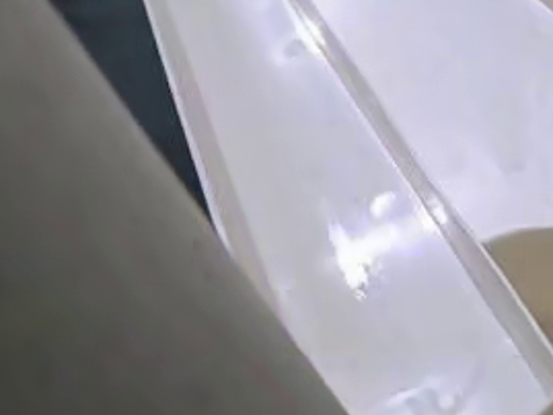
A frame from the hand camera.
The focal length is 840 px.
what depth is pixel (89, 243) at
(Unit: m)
I'd estimate 0.055 metres.

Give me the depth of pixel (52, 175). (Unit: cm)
Approximately 5.3 centimetres.

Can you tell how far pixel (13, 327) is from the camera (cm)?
The camera is 7.8 centimetres from pixel (13, 327).

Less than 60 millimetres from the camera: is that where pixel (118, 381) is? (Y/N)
N.

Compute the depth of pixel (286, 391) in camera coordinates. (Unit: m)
Roughly 0.061 metres.

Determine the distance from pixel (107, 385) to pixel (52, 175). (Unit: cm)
It comes to 3.8 centimetres.

